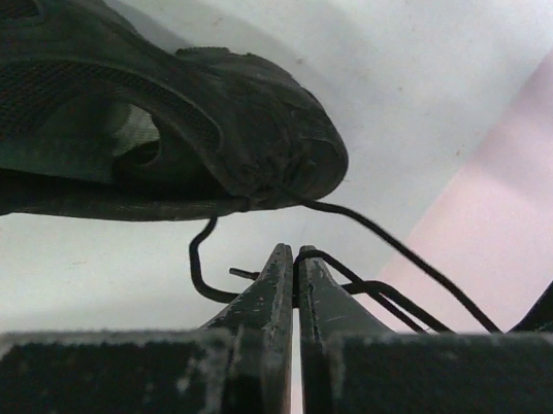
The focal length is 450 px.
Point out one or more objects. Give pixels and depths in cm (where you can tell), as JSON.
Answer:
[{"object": "sneaker", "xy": [93, 104]}, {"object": "table", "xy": [433, 10], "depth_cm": 36.6}]

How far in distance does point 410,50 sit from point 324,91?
9.7cm

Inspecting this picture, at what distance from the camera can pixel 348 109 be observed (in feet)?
1.255

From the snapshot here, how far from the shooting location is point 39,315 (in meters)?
0.327

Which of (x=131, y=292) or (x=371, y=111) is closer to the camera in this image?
(x=131, y=292)

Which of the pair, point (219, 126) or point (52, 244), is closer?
point (219, 126)

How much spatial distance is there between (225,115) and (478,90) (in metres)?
0.415

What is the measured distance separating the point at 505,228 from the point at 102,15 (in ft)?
1.842

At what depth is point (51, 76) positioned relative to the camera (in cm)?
13.7

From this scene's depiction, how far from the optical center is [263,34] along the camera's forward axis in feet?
0.933

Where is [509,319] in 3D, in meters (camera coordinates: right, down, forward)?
(0.307, 0.149, 0.571)

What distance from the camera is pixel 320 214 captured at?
1.531 feet

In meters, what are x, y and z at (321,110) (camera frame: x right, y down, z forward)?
(0.031, -0.066, 0.304)

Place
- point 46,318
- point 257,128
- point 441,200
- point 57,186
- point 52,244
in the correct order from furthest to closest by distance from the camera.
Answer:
point 441,200 → point 46,318 → point 52,244 → point 257,128 → point 57,186

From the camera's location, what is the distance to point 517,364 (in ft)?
0.105

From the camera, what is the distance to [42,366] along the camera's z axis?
0.034 metres

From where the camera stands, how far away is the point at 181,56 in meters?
0.250

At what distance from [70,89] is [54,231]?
0.566 feet
